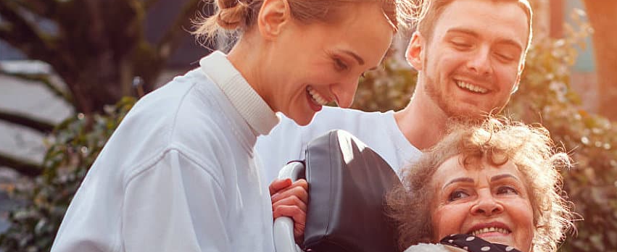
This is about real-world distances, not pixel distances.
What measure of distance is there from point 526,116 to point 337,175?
9.50 feet

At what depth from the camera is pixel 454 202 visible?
2746 millimetres

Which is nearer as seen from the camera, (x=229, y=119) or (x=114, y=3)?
(x=229, y=119)

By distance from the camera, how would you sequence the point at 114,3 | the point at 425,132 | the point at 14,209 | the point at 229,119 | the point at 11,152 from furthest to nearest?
the point at 11,152
the point at 114,3
the point at 14,209
the point at 425,132
the point at 229,119

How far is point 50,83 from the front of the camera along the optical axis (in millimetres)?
11162

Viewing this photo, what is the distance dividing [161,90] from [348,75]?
360mm

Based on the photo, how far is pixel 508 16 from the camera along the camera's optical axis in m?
3.53

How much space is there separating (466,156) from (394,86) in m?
2.90

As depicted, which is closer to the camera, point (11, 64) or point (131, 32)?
point (131, 32)

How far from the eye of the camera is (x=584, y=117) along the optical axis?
17.7 feet

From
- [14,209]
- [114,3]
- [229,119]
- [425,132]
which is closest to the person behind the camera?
[229,119]

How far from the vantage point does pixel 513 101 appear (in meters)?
5.51

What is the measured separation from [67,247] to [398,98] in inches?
135

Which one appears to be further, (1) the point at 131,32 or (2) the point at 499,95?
(1) the point at 131,32

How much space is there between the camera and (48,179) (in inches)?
217

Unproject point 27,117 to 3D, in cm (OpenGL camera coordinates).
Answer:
(-235, 7, -1106)

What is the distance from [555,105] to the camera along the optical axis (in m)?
5.48

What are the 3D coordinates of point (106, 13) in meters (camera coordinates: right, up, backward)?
(-1.54, 0.86, -10.09)

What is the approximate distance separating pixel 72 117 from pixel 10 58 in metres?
11.6

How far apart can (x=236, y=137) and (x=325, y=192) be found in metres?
0.29

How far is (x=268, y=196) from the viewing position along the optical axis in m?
2.57

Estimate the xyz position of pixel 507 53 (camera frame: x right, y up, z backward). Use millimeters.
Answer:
(552, 200, -3561)

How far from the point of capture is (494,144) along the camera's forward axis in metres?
2.78
